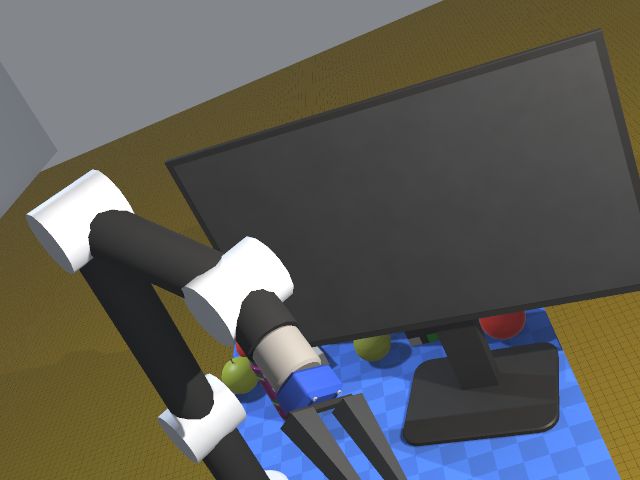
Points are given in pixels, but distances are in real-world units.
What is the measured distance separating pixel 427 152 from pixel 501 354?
0.40 meters

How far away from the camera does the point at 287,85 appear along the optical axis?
17.674ft

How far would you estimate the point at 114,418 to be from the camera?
2927 millimetres

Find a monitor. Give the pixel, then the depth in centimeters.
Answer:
[444,221], 99.3 centimeters

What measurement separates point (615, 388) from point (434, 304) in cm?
122.3

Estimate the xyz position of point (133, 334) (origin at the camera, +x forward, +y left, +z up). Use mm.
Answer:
(919, 214, -108)

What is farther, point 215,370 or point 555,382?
point 215,370

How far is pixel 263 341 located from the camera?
0.77m

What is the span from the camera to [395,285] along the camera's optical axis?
1.07 metres

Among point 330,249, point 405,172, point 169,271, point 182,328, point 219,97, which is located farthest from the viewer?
point 219,97

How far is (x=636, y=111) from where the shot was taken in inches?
126.49

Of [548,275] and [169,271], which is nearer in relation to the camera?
[169,271]

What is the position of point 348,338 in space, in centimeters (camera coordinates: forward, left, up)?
(114.4, -4.1, -14.1)

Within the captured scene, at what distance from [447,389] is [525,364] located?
11.8 centimetres

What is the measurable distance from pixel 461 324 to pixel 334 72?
4284 mm

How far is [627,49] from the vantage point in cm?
371.3

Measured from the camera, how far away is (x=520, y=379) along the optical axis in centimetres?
113.5

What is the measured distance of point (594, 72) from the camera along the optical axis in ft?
2.77
